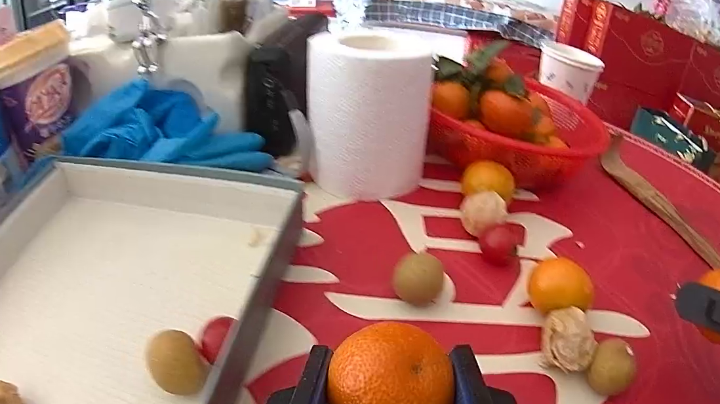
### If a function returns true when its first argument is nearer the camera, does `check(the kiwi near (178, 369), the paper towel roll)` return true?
Yes.

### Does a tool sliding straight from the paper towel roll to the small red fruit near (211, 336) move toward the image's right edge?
No.

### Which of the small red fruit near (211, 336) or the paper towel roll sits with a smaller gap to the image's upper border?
The paper towel roll.

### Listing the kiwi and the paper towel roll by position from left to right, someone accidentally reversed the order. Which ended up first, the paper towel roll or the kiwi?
The paper towel roll.

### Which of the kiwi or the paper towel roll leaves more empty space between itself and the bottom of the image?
The paper towel roll.

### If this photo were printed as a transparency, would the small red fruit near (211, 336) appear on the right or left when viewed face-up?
Left.

